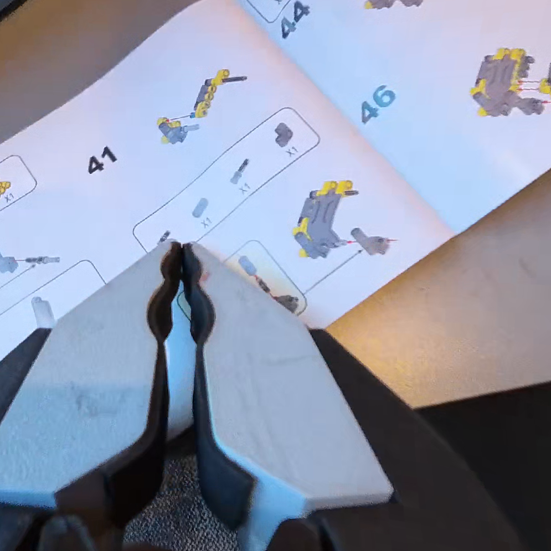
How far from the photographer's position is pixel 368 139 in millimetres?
167

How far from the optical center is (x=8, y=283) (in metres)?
0.143

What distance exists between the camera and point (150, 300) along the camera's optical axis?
99 millimetres

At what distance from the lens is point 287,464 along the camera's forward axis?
0.228 feet

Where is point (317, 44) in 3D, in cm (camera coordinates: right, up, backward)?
(1.2, 8.4, -17.2)

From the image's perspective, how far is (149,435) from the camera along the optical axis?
2.74 inches

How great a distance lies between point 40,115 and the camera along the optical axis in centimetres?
16.3

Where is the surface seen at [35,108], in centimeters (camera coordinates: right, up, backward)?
(-9.7, 6.7, -16.4)

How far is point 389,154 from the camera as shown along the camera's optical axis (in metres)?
0.166

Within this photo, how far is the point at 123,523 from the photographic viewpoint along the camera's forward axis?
0.071 m

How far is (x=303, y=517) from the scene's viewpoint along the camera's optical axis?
2.51 inches

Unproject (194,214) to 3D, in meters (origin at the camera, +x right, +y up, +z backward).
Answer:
(-0.031, 0.021, -0.156)
